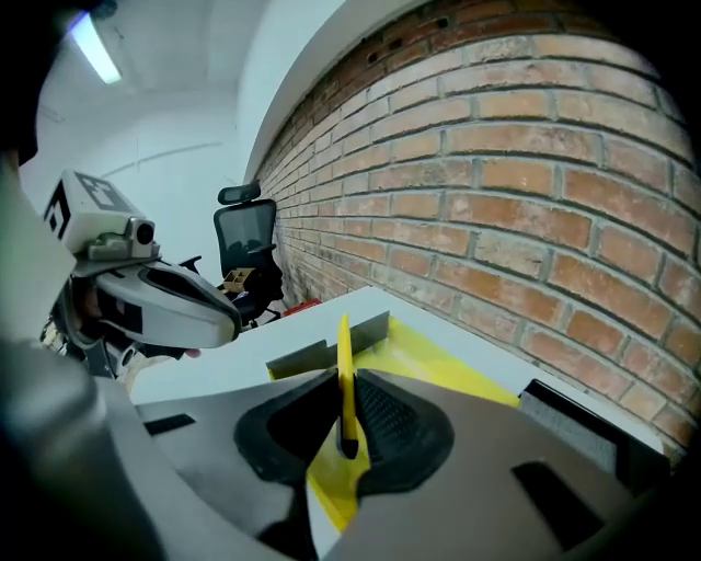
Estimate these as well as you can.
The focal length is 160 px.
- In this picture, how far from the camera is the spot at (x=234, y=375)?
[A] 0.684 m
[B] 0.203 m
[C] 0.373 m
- B
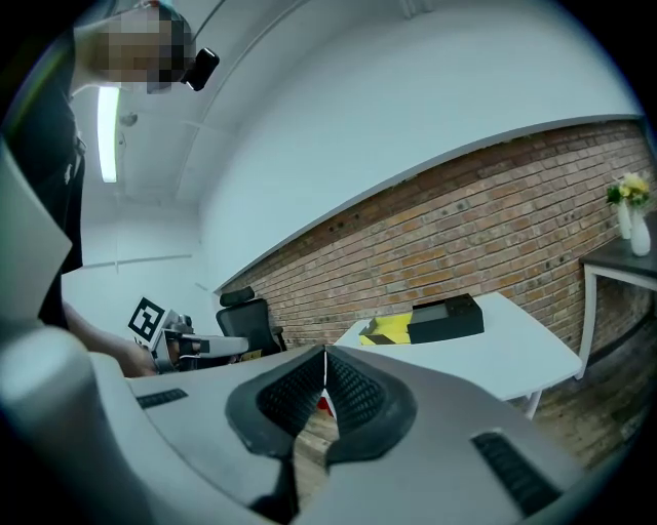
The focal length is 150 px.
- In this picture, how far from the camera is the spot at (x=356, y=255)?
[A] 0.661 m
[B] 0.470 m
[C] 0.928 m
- C
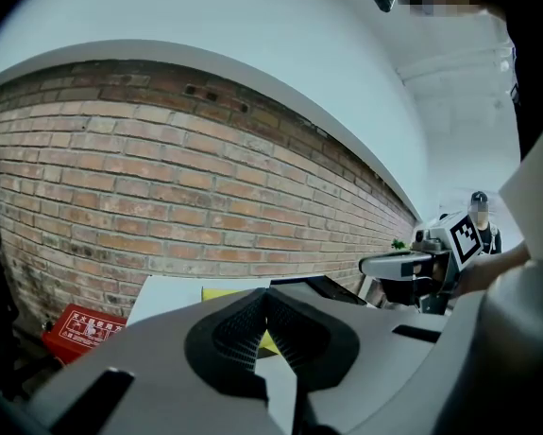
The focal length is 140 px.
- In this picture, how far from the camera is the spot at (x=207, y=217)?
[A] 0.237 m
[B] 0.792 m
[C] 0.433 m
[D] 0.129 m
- C
